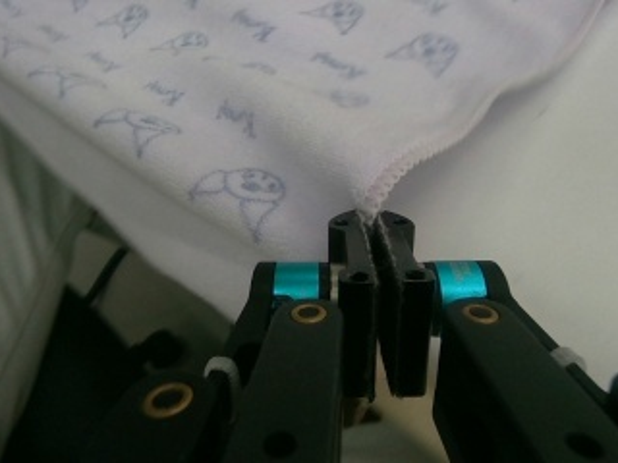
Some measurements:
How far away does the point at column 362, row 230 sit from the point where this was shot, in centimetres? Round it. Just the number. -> 10
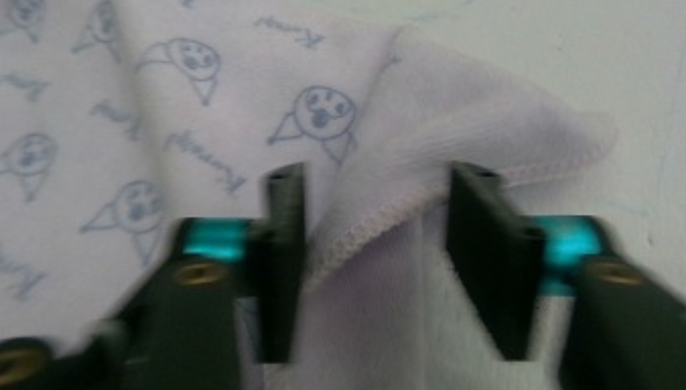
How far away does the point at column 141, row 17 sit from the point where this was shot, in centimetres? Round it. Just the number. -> 16
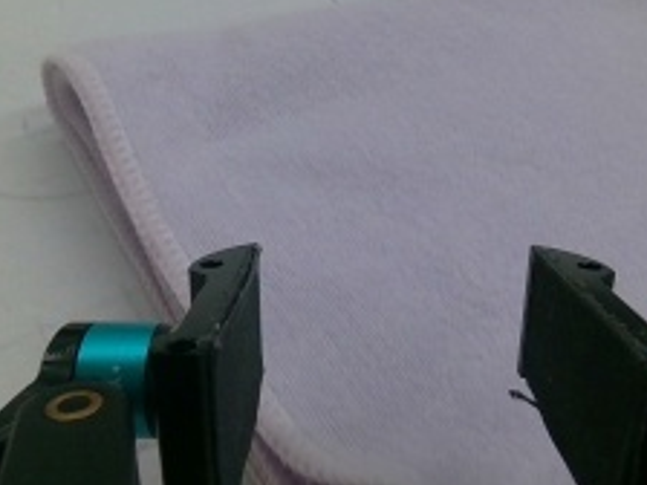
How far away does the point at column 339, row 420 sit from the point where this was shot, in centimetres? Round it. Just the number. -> 12
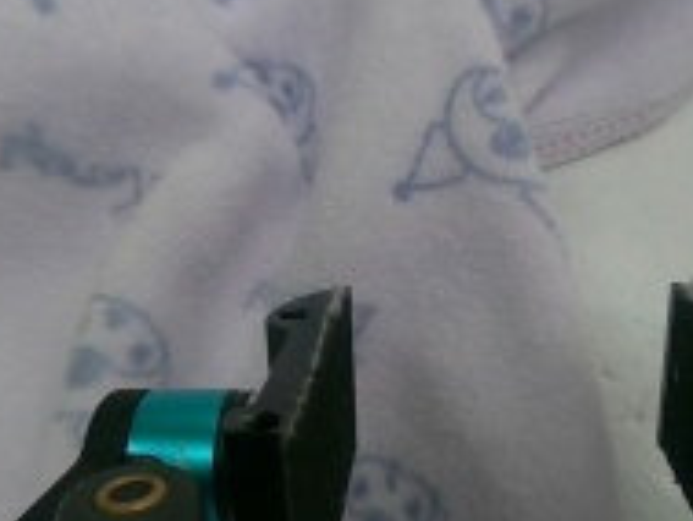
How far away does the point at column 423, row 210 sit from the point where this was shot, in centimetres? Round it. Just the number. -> 11
